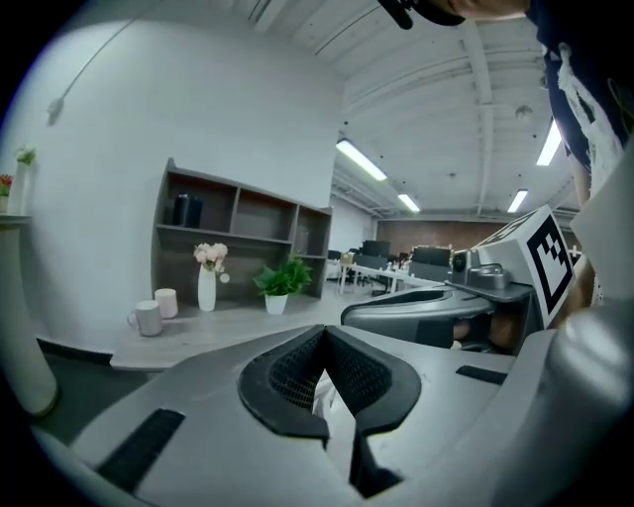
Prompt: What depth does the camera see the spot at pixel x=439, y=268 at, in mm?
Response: 1938

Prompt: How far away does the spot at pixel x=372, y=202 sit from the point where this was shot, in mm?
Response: 4795

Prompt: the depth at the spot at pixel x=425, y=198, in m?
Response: 3.656

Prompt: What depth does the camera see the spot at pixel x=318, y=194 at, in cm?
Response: 100.7

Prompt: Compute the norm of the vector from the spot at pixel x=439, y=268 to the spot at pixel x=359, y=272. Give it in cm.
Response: 212.3

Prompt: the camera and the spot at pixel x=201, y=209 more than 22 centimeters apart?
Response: yes

